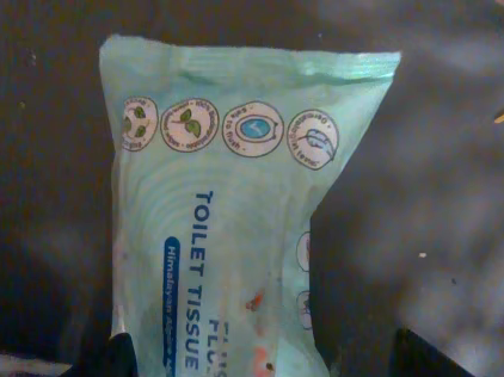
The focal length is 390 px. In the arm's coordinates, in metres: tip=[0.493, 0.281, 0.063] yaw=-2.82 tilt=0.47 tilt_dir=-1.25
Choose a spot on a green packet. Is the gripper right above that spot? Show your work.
Green packet: at (239, 121)
Going straight down, the gripper lands at: (262, 352)
Offset right in the image ≈ -0.006 m
Offset up in the image ≈ 0.056 m
Image right, in the arm's axes = (cos(yaw), sin(yaw)) = (cos(-2.82), sin(-2.82)) = (-0.949, -0.316)
Image up, in the arm's axes = (-sin(yaw), cos(yaw)) = (0.316, -0.949)
Move = offset right · image right + offset up · image up = -0.006 · (-0.949, -0.316) + 0.056 · (0.316, -0.949) = (0.023, -0.051) m
Goal = tip + move = (0.493, 0.281) + (0.023, -0.051) = (0.516, 0.230) m
Length of the move = √(0.023² + (-0.051)²) = 0.056 m
Lined up (within 0.02 m)? 0.056 ≥ 0.02, so no
